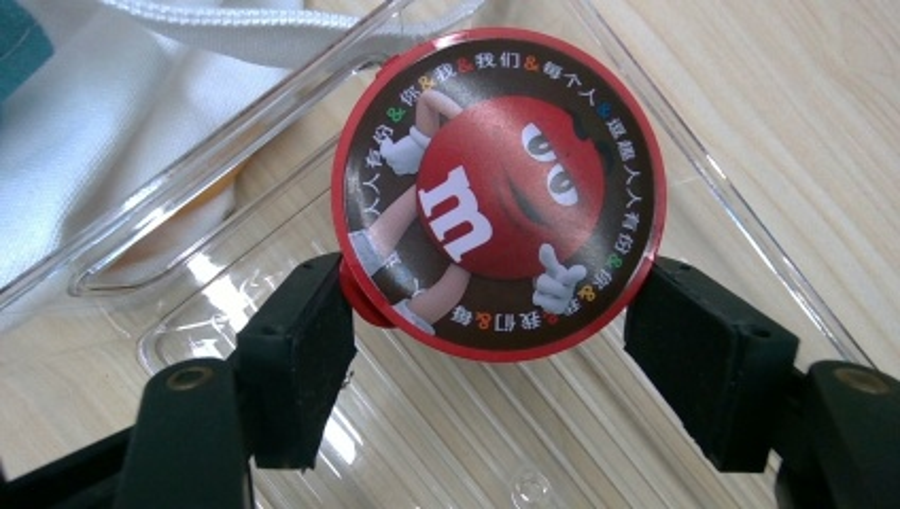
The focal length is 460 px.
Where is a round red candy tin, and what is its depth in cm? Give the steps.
Pixel: (497, 198)
Edges: (498, 28), (498, 359)
Apparent span = 359 - 28 = 331 px
Actual span: about 5.6 cm
Distance = focal length * actual span / apparent span = 460 * 5.6 / 331 = 7.8 cm
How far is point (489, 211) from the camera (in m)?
0.076
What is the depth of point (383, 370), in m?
0.162
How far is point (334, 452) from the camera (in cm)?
16.0
